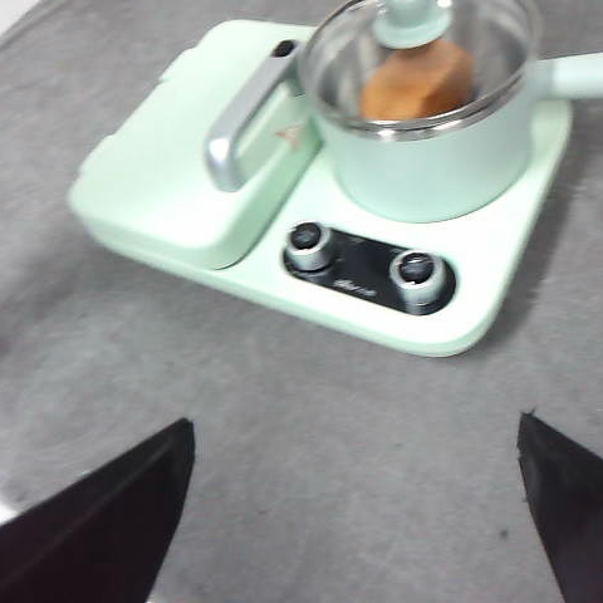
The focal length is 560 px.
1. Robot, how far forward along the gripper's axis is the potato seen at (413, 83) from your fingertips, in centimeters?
29.0
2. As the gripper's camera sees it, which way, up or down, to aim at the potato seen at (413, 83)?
up
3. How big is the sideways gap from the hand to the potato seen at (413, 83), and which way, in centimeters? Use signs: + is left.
-3.7
